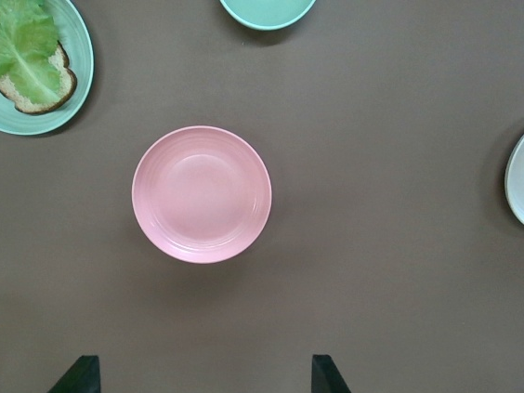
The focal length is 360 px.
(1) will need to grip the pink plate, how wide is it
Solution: 19.7 cm
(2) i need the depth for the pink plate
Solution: 53.1 cm
